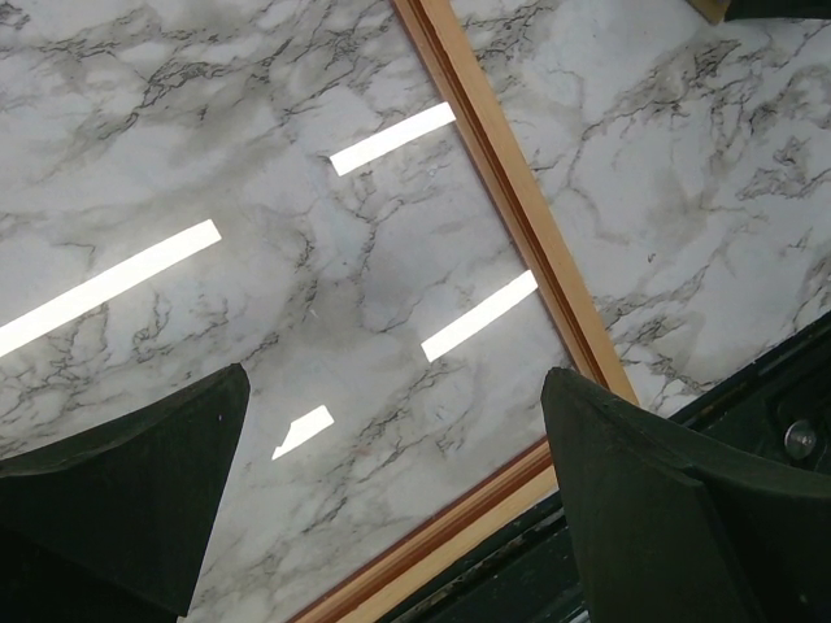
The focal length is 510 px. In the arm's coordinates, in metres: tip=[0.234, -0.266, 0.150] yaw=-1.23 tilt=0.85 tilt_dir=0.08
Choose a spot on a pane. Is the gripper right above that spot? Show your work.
Pane: pixel (203, 117)
Where the gripper would land: (338, 338)
Offset right in the picture ≈ -0.067 m
Offset up in the picture ≈ 0.112 m
Picture right, in the arm's axes = (cos(yaw), sin(yaw)) = (cos(-1.23), sin(-1.23)) = (0.334, -0.942)
Picture up, in the arm's axes = (-sin(yaw), cos(yaw)) = (0.942, 0.334)
Move = offset right × picture right + offset up × picture up = -0.067 × (0.334, -0.942) + 0.112 × (0.942, 0.334) = (0.083, 0.101) m
Goal = tip + move = (0.234, -0.266) + (0.083, 0.101) = (0.317, -0.165) m
Length of the move = √(0.083² + 0.101²) = 0.131 m
Lined up (within 0.02 m)? 0.131 ≥ 0.02, so no
